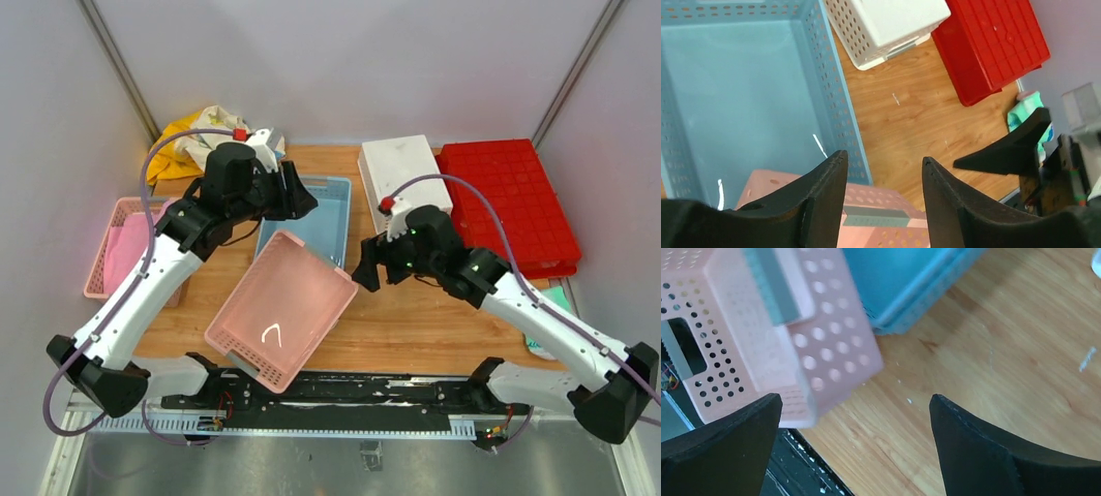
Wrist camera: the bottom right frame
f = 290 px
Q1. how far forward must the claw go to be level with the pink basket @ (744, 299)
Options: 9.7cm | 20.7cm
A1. 20.7cm

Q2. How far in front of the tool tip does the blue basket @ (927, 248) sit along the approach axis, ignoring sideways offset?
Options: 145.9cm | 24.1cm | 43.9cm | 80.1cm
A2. 24.1cm

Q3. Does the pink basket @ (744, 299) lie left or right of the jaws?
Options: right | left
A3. left

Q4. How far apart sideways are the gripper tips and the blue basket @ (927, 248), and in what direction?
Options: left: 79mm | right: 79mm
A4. right: 79mm

